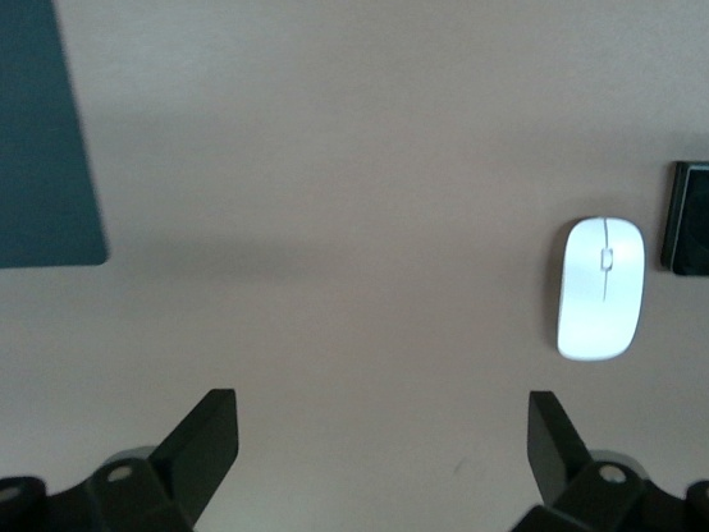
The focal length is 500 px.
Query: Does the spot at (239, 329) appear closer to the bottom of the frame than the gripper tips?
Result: No
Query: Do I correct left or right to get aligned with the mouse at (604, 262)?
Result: Right
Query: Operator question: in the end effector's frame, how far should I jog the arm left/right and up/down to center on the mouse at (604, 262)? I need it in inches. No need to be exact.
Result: Right 6 inches / up 1 inch
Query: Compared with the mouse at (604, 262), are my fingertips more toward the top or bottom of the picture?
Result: Bottom
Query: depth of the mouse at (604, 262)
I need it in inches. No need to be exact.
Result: ~14 inches
